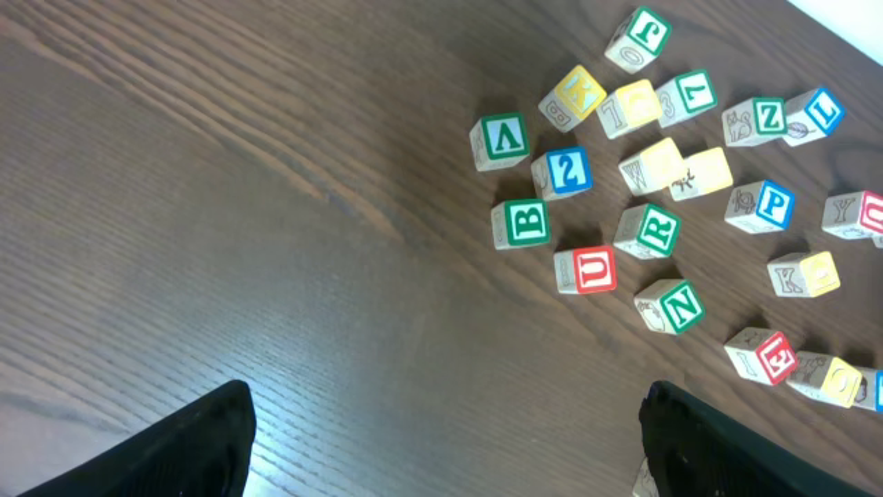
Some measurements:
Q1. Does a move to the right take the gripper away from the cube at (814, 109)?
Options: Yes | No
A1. No

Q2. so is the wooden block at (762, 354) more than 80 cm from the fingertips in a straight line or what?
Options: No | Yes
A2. No

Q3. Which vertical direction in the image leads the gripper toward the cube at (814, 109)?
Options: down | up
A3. up

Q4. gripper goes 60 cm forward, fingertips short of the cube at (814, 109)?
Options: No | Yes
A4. No

